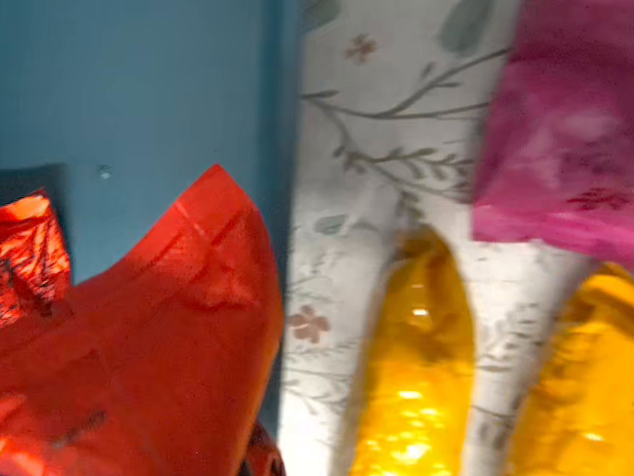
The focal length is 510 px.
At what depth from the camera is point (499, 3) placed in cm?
19.7

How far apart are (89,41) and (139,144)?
0.048m

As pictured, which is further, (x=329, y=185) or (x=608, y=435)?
(x=329, y=185)

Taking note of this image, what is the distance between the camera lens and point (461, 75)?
200 mm

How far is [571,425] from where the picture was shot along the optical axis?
17.5 cm

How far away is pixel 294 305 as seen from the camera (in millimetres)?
211

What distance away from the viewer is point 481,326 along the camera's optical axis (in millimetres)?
209

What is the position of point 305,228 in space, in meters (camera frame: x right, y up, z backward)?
(-0.006, 0.004, -0.208)

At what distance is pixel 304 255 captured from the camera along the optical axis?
209mm

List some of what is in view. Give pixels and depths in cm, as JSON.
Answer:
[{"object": "dark teal storage box", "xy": [107, 2], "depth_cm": 19.7}]

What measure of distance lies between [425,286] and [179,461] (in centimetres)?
12.7

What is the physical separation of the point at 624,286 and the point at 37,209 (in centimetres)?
20.3

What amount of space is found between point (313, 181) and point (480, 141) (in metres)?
0.061

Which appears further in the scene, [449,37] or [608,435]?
[449,37]

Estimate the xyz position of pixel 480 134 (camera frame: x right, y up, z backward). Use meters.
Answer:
(0.057, 0.036, -0.202)

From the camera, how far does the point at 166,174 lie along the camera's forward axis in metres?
0.204

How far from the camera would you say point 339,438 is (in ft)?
0.706

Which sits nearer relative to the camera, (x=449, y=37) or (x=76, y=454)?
(x=76, y=454)
